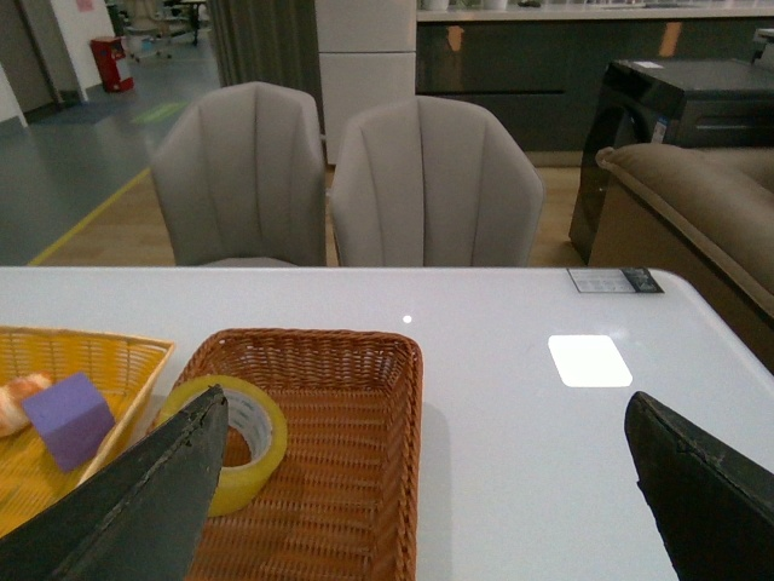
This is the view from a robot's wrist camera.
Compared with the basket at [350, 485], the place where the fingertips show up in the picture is higher.
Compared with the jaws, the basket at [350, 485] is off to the left.
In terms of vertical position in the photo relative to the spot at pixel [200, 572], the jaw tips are further up.
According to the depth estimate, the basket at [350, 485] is 0.449 metres from the camera.
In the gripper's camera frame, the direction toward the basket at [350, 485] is down.
